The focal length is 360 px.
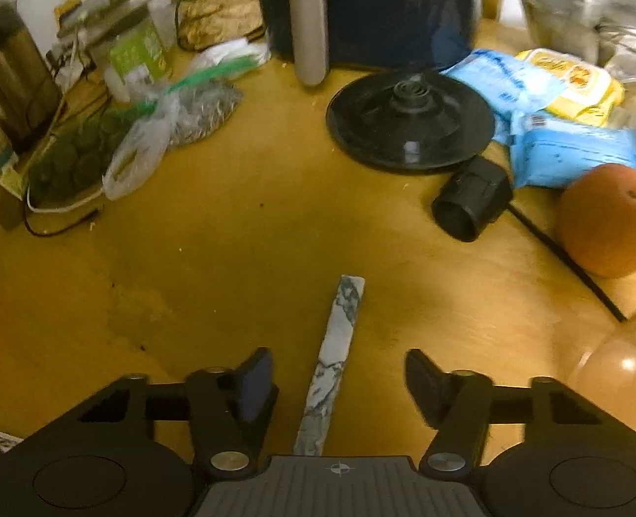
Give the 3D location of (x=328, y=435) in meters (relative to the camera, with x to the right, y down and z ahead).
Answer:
(0.005, 0.098, 0.189)

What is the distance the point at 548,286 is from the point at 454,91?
7.86 inches

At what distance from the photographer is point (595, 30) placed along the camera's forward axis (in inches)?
9.07

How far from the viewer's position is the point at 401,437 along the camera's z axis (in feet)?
0.598

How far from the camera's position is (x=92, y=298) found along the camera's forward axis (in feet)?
0.876

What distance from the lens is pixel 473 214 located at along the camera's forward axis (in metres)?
0.215

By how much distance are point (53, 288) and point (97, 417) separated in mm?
292

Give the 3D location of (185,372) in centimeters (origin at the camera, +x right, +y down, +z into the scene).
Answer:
(-8.7, 7.3, 22.2)

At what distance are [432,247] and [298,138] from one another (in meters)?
0.163

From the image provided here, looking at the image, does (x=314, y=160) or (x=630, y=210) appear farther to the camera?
(x=314, y=160)

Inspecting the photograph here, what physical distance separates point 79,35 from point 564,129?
1.676 ft

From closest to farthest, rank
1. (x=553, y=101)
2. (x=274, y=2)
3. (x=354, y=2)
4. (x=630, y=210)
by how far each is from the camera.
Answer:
(x=630, y=210) < (x=553, y=101) < (x=354, y=2) < (x=274, y=2)

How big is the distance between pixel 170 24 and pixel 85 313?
0.540 metres

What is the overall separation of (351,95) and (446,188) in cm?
15.2

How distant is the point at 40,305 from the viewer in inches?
10.79

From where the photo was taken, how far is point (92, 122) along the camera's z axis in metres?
0.347

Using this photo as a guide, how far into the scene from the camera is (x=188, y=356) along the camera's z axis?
22.8 cm

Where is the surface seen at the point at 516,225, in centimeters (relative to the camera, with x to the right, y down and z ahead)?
(14.5, -2.5, 24.3)

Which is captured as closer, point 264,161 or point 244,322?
point 244,322

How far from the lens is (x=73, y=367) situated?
0.234 meters

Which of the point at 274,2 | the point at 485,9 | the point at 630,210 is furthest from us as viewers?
the point at 485,9

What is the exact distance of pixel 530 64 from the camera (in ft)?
0.958
